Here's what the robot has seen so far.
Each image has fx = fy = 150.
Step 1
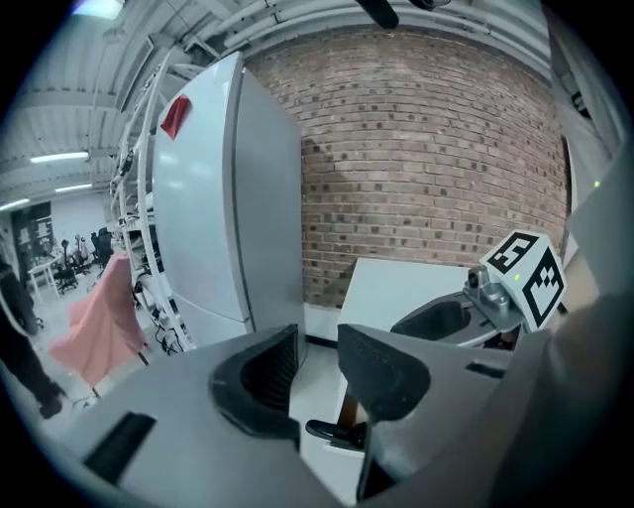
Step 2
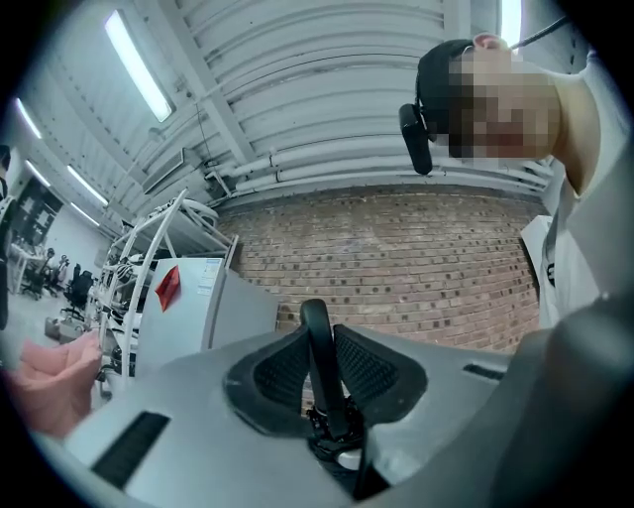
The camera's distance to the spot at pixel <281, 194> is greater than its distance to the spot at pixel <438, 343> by 874 mm.
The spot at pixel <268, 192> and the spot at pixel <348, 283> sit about 1319 mm from each other.
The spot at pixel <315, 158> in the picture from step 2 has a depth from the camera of 1393 mm.
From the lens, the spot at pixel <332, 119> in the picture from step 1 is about 700 mm away.
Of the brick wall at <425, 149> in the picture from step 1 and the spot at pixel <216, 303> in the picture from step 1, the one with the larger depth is the brick wall at <425, 149> in the picture from step 1.
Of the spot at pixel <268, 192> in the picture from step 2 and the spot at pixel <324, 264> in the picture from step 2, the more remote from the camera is the spot at pixel <268, 192> in the picture from step 2.
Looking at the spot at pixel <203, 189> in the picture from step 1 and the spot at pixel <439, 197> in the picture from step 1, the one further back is the spot at pixel <439, 197> in the picture from step 1.
